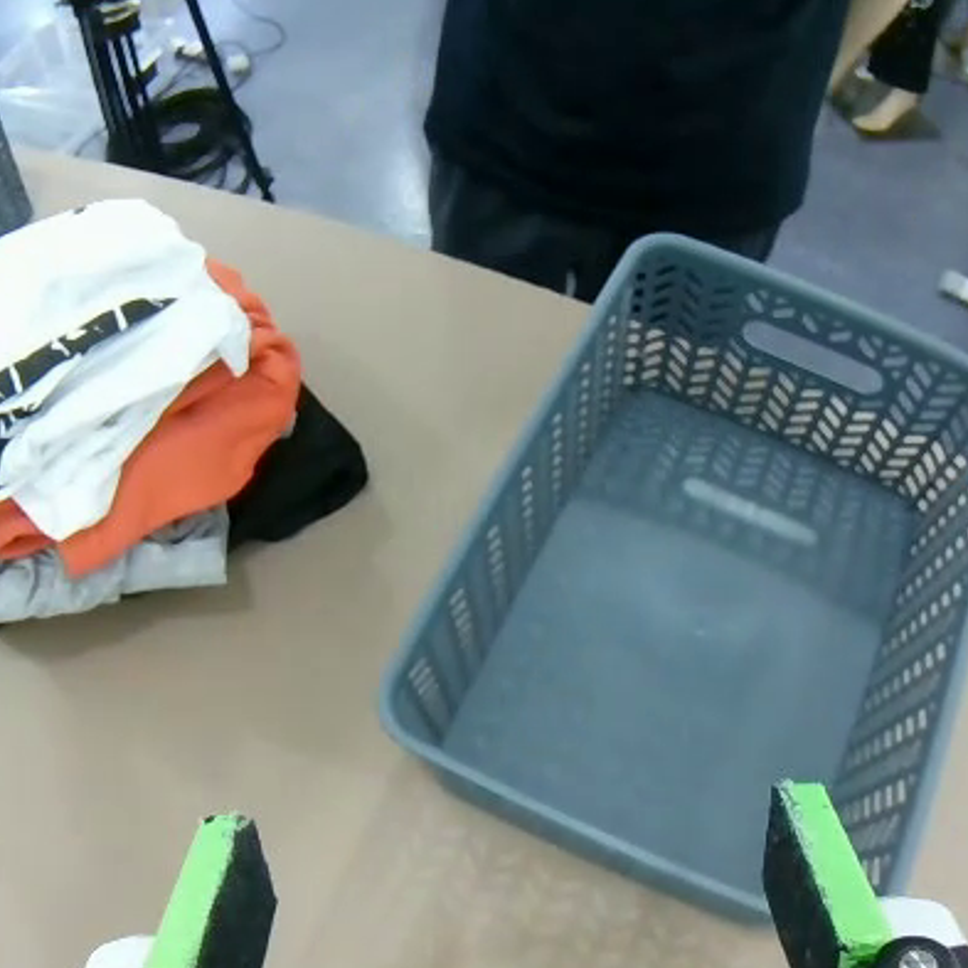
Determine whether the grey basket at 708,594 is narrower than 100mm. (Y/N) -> N
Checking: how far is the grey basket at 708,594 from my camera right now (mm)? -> 502mm
